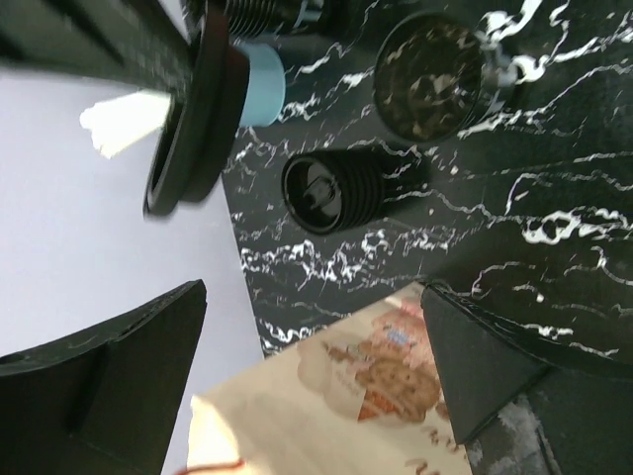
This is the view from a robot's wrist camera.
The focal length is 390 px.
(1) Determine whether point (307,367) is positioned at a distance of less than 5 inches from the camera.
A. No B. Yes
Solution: A
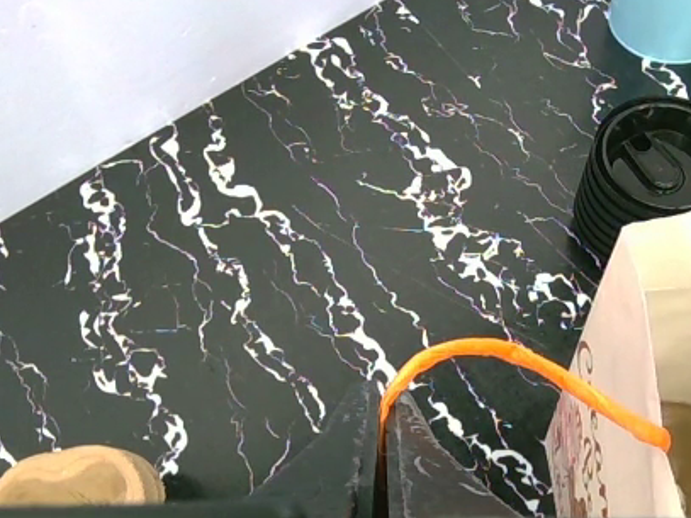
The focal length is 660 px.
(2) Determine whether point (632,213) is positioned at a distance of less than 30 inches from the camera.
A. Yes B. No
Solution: A
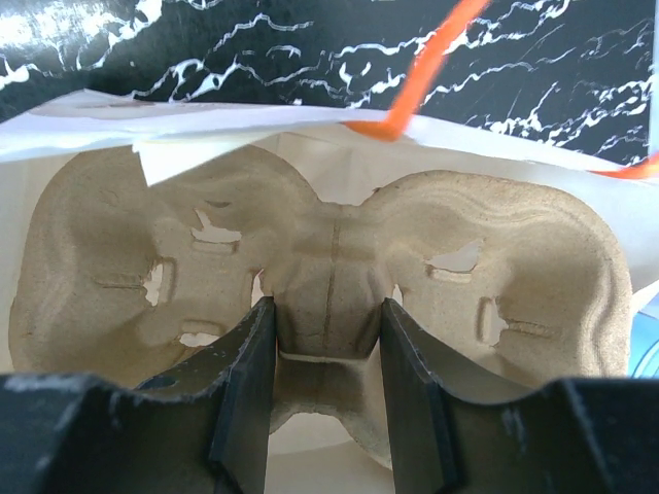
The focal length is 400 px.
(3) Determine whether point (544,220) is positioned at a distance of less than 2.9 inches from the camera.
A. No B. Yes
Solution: A
